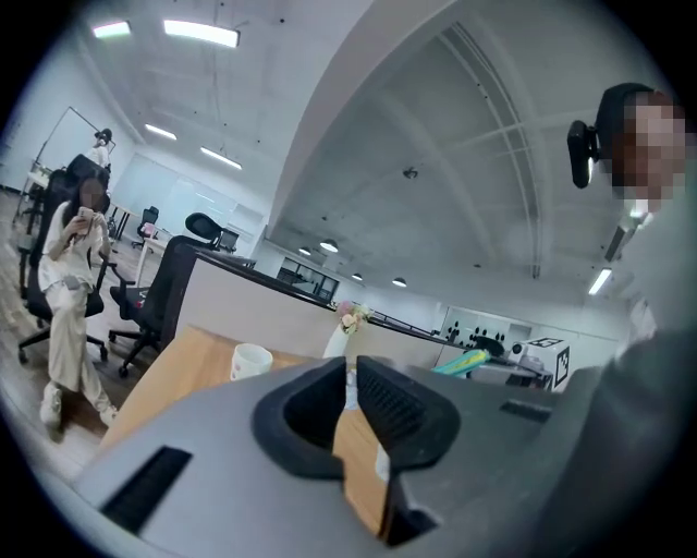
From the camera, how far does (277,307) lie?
603 millimetres

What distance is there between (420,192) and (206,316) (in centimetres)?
356.9

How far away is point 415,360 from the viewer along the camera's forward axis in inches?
43.57

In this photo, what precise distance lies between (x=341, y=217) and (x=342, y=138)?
8.600ft

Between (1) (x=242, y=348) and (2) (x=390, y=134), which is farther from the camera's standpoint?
(2) (x=390, y=134)

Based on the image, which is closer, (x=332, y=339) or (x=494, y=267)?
(x=332, y=339)

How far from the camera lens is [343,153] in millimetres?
2666

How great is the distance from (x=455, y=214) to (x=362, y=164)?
7.141 ft

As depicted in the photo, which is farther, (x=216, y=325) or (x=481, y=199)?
(x=481, y=199)

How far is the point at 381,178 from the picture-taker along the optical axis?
294.4 centimetres

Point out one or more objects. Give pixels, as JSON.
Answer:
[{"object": "teal zipper", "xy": [471, 359]}]

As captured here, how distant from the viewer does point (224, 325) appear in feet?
1.656

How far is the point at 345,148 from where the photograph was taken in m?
2.547

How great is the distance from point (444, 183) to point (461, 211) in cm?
80.7

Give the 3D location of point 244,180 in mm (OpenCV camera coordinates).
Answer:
(-3028, -2807, 3927)

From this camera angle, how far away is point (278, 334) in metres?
0.610

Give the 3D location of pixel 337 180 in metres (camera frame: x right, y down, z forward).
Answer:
(-0.255, -2.208, 3.455)

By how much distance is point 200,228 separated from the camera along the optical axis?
2.592 feet
